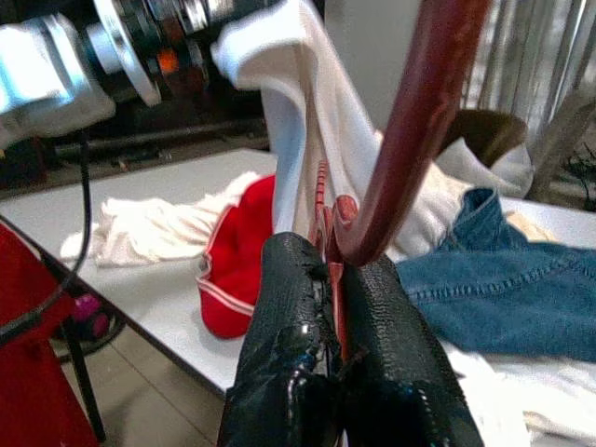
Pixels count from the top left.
> The spot at x=302, y=271 — depth?
approx. 2.8 in
> depth from camera for the spot at x=544, y=324
approx. 11.8 in
> Is the spot at x=34, y=237 out past 40 in from the camera? Write 1 for yes and 0 for no.
0
